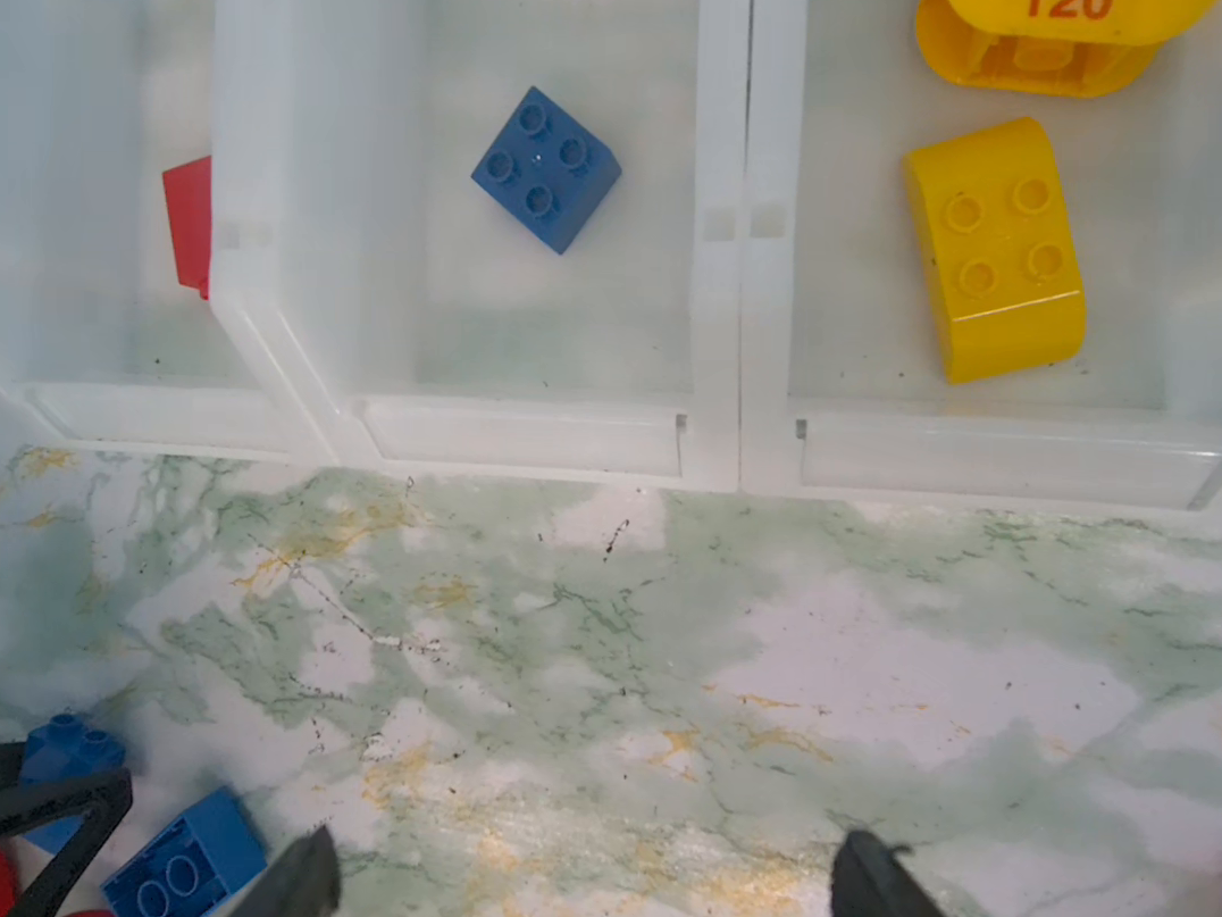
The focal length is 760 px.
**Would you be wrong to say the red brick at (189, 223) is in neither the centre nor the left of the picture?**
yes

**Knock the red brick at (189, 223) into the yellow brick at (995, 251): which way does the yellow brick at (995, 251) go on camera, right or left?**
right

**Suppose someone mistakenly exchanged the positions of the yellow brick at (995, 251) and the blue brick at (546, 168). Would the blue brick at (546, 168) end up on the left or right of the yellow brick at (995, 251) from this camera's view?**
right

